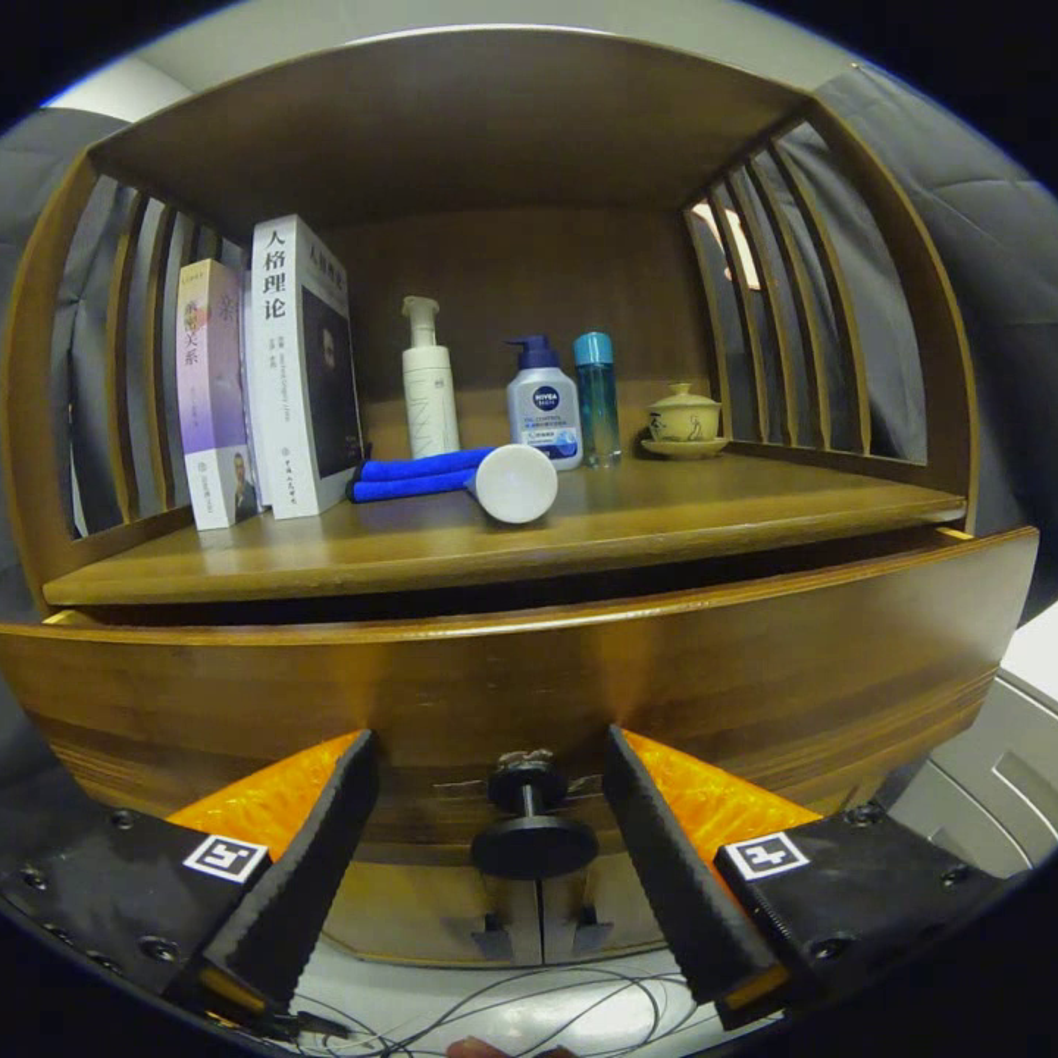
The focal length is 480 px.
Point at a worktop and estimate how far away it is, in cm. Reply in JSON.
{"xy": [457, 537], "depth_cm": 21.9}
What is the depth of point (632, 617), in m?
0.13
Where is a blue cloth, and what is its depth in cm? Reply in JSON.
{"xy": [416, 470], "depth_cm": 35.4}
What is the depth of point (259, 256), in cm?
26.2
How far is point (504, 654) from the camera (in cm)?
12.8
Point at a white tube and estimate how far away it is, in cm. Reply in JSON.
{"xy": [516, 482], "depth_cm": 21.2}
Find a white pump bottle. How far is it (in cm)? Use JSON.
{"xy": [428, 382], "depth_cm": 39.8}
